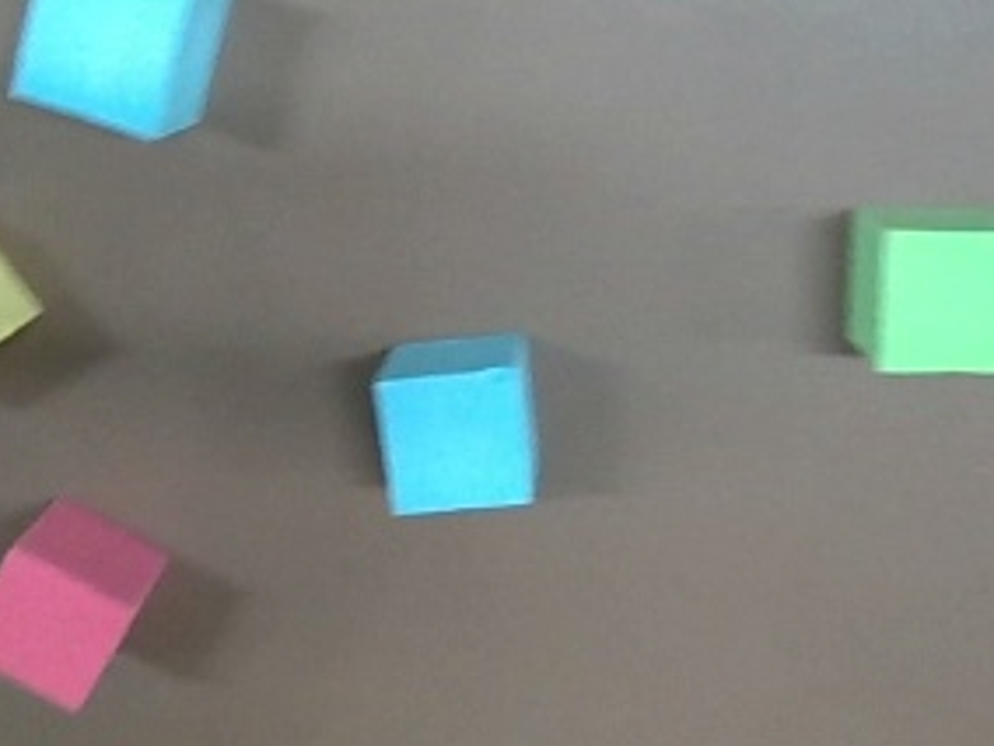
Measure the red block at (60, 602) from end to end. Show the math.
Physical span ≈ 8.2 cm
Edge pixels: (14, 681), (111, 519)
Apparent span = sqrt((111 - 14)^2 + (681 - 519)^2) = 189 px
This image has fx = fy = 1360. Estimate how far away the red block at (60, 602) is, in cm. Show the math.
Depth = focal length * physical span / apparent span = 1360 * 8.2 / 189 = 59.0 cm
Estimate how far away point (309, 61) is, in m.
0.580
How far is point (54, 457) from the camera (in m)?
0.634
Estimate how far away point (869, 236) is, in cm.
56.7
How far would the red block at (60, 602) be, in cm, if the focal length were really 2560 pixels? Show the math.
Depth = focal length * physical span / apparent span = 2560 * 8.2 / 189 = 111.1 cm
